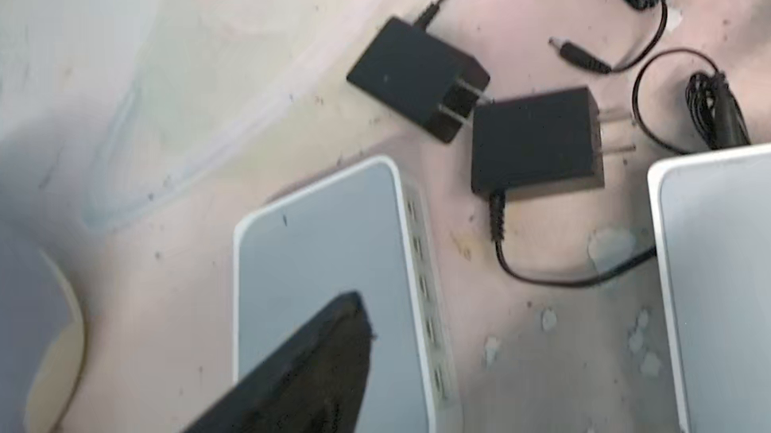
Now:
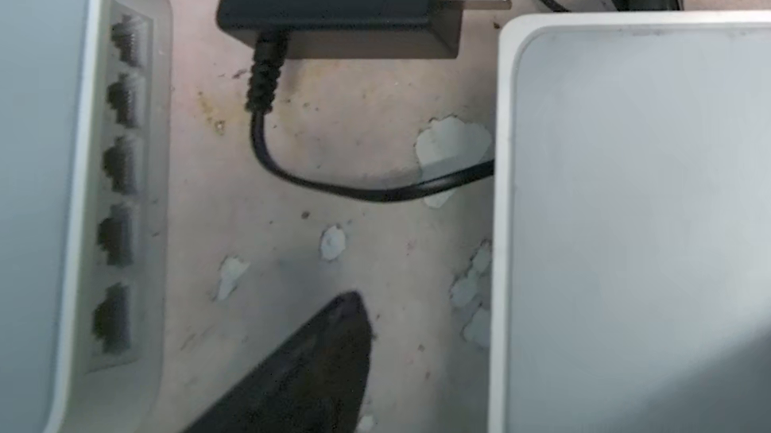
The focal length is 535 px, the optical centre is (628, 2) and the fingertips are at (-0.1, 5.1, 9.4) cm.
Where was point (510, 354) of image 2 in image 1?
[684, 377]
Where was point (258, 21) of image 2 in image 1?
[494, 185]
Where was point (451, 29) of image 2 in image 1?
[600, 170]
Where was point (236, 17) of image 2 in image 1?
[481, 185]
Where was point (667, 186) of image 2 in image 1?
[752, 255]
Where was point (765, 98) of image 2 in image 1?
out of view
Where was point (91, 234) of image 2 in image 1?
[425, 327]
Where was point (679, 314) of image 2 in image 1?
out of view
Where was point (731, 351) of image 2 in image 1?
out of view
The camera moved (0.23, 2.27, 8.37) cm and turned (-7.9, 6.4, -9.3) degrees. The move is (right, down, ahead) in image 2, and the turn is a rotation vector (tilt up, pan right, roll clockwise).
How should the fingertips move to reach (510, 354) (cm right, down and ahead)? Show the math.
In image 1: (684, 377)
Lens distortion: small, but non-square pixels can throw off triangulation
Depth ≈ 9.3 cm
Right of the camera ≈ -2.0 cm
Down from the camera ≈ 5.7 cm
Offset = (right, down, depth) − fingertips = (-2.0, 5.7, 9.3) − (-0.1, 5.1, 9.4) = (-1.9, 0.6, -0.1) cm
Between the fingers? yes
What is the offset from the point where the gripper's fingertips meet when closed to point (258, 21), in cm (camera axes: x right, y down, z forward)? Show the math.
In image 1: (494, 185)
Lens distortion: small
Without the rotation = (494, 185) rotated by (7.9, -6.4, 9.3) degrees = (412, 83)
Disparity in x = 412 − 258 = 154 px
Pixels from centre = 412 − 628 = -216 px
Depth = (focal length × move right − pixels from centre × move ahead) ÷ disparity = (535 × 0.23 − (-216) × 8.37) ÷ 154 = (123.05 − (-1807.92)) ÷ 154 = 1930.97 ÷ 154 = 12.5 cm
Right of the camera = (x − centre x) × depth ÷ focal length = (258 − 628) × 12.5 ÷ 535 = -8.6 cm
Down from the camera = (y − centre y) × depth ÷ focal length = (21 − 2) × 12.5 ÷ 535 = 0.4 cm
Offset = (right, down, depth) − fingertips = (-8.6, 0.4, 12.5) − (-0.1, 5.1, 9.4) = (-8.5, -4.7, 3.1) cm
Between the fingers? no
